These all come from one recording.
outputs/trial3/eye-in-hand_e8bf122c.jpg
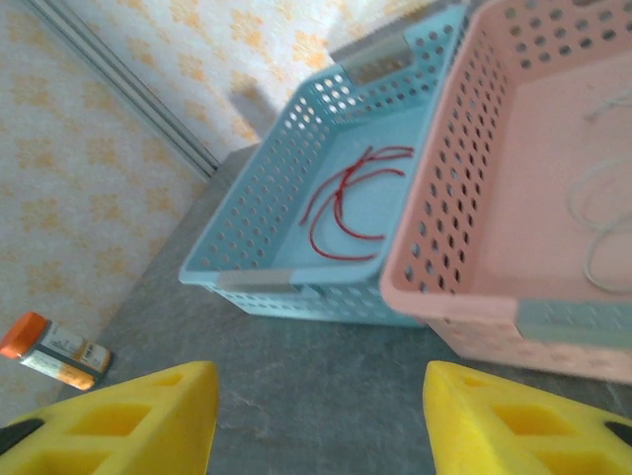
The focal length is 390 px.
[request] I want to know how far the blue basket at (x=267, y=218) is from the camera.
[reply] 41cm.
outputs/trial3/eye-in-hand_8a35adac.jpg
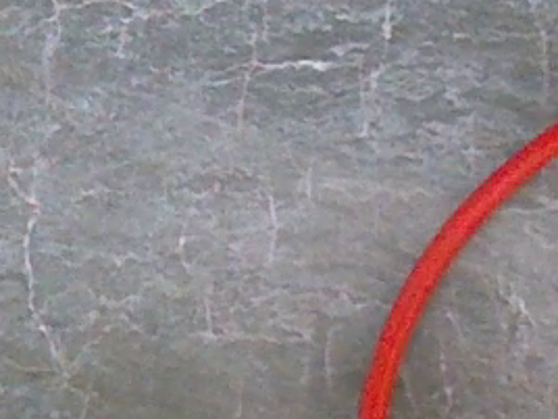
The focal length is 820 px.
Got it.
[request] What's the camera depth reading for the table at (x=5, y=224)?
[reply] 11cm.
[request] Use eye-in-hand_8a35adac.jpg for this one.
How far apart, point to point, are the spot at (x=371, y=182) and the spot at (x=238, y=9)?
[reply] 3cm.
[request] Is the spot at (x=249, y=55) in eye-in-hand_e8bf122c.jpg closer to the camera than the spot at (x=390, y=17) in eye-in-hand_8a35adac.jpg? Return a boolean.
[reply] False
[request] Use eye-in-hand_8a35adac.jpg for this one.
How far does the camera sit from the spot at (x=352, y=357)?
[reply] 10cm.
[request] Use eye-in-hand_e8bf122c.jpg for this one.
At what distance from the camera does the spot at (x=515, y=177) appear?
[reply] 29cm.
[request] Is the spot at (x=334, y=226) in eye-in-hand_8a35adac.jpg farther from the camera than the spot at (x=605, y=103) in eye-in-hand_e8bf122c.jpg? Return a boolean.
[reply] False
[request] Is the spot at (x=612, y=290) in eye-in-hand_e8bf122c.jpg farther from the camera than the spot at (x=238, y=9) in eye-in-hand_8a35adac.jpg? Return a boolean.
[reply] True
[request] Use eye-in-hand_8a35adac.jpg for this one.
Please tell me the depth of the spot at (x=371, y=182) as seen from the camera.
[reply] 10cm.
